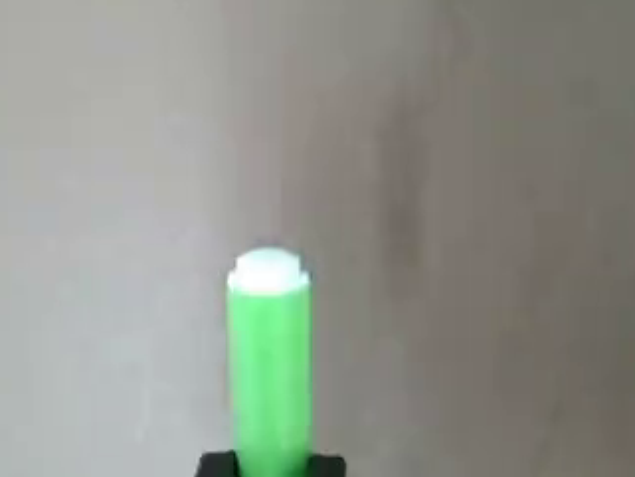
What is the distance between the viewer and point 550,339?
1.069 feet

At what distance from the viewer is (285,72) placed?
0.310m

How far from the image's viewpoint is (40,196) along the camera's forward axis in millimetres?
321

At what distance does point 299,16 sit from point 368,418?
0.171 meters

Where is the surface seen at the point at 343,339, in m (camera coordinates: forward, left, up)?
(0.328, -0.011, -0.043)

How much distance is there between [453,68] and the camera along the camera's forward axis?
30.9 centimetres

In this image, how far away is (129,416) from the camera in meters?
0.336

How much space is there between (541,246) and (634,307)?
0.158ft

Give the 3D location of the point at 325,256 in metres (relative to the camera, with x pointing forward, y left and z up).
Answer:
(0.322, -0.003, -0.008)

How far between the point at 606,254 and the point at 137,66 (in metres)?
0.208

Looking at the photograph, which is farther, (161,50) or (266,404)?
(161,50)

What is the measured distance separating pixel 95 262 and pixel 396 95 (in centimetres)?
14.4

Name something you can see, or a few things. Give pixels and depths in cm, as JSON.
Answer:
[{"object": "stick", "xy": [270, 384], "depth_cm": 14.9}]

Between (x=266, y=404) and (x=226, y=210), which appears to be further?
(x=226, y=210)

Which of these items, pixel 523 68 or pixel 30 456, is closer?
pixel 523 68

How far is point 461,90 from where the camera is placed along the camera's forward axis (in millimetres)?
310

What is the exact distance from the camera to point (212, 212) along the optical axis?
32.1 centimetres

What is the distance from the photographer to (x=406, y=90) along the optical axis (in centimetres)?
31.0
